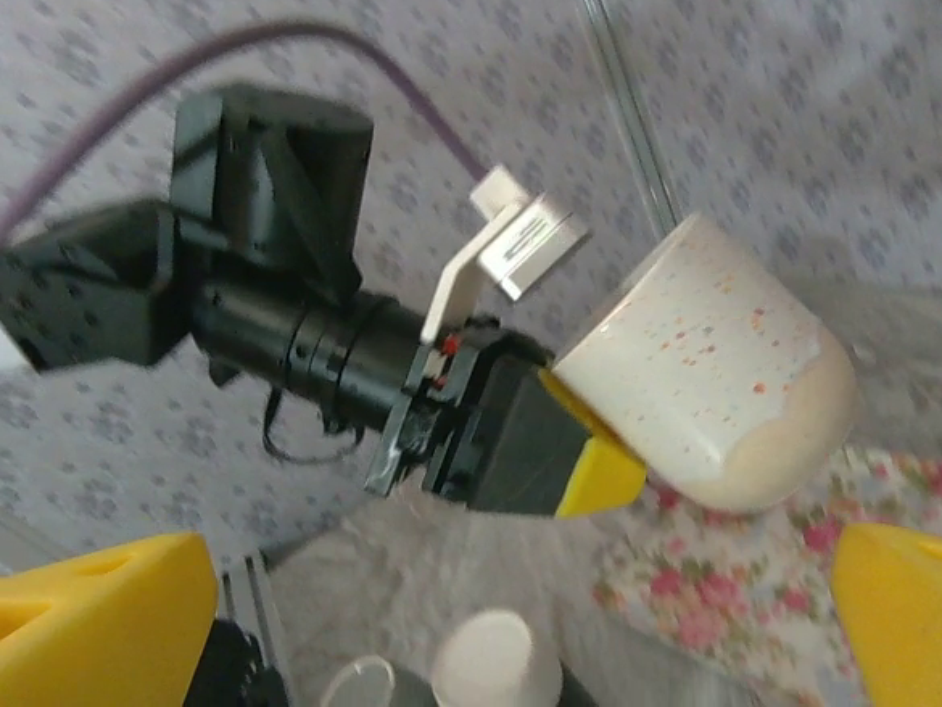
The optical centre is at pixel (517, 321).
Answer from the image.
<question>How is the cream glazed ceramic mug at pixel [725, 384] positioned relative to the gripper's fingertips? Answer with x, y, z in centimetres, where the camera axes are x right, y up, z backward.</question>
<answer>(7.1, 1.4, -12.3)</answer>
